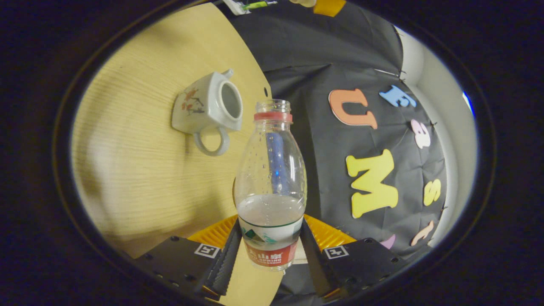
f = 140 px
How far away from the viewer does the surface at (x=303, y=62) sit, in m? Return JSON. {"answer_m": 0.572}
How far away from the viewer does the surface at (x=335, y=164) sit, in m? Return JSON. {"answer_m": 0.626}
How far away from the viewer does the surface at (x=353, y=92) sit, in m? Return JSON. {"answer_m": 0.558}
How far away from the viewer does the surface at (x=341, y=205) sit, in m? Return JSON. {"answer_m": 0.589}
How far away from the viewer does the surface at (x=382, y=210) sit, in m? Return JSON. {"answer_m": 0.502}
